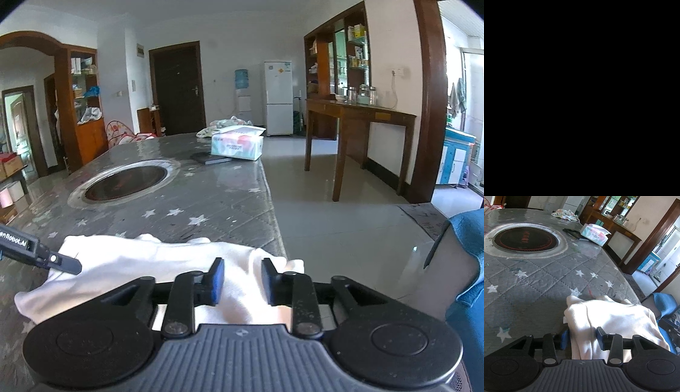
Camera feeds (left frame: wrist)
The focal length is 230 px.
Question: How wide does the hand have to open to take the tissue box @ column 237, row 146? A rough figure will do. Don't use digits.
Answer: Eighty-five millimetres

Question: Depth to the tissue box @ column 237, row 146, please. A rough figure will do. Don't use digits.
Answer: Five hundred forty-four millimetres

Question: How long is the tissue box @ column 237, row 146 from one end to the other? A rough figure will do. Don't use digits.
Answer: One hundred thirty-two millimetres

